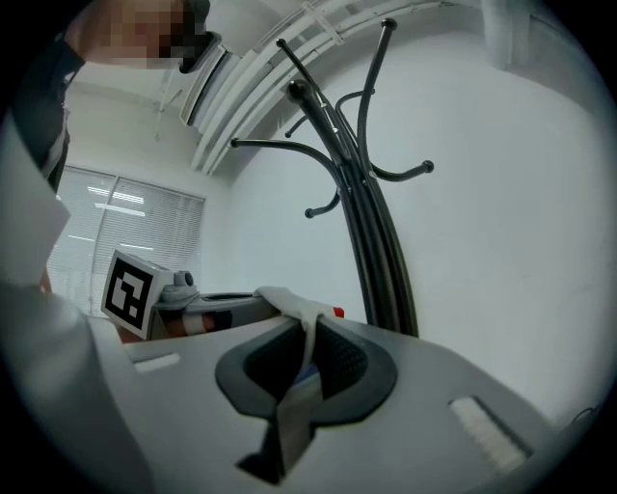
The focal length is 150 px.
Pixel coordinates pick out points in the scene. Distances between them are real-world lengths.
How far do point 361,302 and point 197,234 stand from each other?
1.621 metres

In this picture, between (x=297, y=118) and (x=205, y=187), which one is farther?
(x=205, y=187)

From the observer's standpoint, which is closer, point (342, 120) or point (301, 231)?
point (342, 120)

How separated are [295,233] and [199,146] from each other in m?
1.598

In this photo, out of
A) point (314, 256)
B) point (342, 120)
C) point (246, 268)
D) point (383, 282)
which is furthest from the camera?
point (246, 268)

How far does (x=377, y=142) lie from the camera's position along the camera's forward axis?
0.502 m

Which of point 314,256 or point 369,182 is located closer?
point 369,182

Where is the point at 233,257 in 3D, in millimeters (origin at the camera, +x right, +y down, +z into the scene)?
(-701, 143, 1253)

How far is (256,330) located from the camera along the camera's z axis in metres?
0.075

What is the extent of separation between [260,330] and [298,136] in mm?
1120

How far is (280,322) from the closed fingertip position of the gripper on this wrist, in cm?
2.2

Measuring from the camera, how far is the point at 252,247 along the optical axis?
1.053 m

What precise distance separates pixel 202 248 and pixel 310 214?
151.6cm

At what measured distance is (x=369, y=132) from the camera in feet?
1.717

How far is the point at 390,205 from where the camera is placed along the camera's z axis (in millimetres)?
486

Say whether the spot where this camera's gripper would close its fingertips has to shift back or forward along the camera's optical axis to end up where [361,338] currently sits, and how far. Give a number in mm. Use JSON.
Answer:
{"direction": "back", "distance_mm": 37}

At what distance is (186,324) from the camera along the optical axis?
0.100 metres

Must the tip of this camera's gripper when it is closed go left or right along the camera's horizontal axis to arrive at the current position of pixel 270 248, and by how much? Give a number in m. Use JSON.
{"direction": "left", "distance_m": 0.241}

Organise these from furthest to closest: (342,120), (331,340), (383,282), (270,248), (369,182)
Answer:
1. (270,248)
2. (342,120)
3. (369,182)
4. (383,282)
5. (331,340)

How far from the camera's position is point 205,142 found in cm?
119.4

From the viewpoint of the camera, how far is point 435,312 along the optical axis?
348mm

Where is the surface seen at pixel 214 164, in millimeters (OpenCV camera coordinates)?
(-1181, -960, 1495)

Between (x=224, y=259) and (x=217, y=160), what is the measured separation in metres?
1.185

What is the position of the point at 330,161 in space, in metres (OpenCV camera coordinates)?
(0.031, -0.122, 0.204)

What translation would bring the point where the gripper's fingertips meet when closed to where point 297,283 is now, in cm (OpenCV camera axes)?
(-5.5, 15.9, 62.0)

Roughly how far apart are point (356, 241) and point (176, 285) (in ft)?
0.718

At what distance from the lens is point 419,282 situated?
0.394 metres
